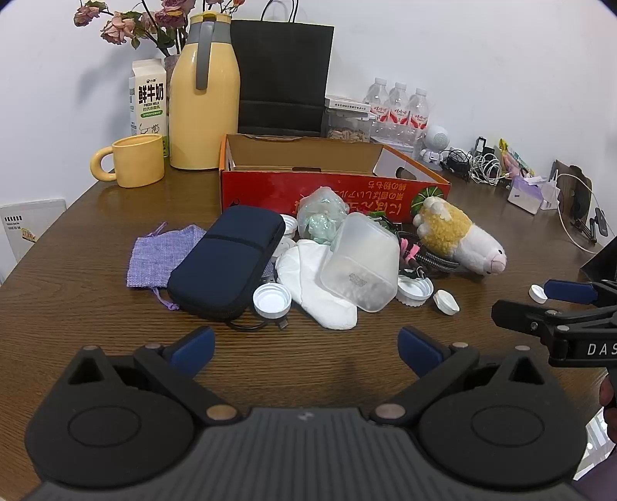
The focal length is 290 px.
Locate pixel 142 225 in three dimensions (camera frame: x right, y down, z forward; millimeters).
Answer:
(-209, -41, 324)

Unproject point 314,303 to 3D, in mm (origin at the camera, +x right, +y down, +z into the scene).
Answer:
(7, 37, 233)

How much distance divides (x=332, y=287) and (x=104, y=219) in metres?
0.327

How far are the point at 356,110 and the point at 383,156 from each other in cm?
12.7

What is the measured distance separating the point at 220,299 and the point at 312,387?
9.2 centimetres

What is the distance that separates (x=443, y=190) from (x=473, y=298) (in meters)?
0.181

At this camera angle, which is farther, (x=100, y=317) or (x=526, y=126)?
(x=526, y=126)

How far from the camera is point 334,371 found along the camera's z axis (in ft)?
0.639

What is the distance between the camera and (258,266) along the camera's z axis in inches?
9.44

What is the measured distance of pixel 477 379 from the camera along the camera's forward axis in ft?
0.246

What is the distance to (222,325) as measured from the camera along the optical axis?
216mm

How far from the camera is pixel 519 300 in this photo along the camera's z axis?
11.23 inches

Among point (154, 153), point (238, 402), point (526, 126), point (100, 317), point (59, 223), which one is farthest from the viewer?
point (526, 126)

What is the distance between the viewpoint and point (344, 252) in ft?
0.761

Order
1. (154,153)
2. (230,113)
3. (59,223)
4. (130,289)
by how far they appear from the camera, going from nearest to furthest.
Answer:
1. (130,289)
2. (59,223)
3. (154,153)
4. (230,113)

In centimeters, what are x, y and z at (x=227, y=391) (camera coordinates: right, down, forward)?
(-5.2, 8.9, 17.1)

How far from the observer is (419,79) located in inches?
26.36

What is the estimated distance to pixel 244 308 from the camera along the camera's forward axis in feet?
0.713

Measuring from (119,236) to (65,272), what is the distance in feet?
0.284

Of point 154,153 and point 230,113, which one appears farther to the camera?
point 230,113

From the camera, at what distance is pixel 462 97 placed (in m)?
0.704

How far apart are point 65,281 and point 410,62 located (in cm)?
89.5

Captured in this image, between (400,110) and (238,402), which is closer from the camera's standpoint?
(238,402)
